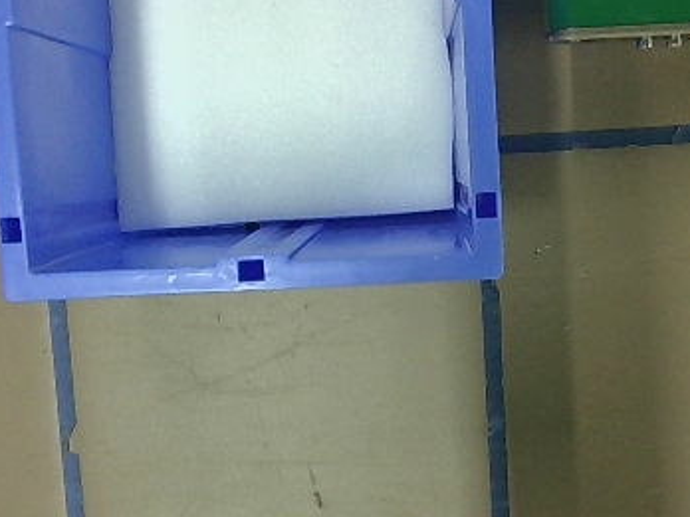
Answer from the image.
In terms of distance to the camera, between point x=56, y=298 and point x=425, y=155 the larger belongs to point x=425, y=155.
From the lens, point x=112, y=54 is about 47.1 cm away.
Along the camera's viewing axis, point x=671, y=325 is 49.7 cm out.
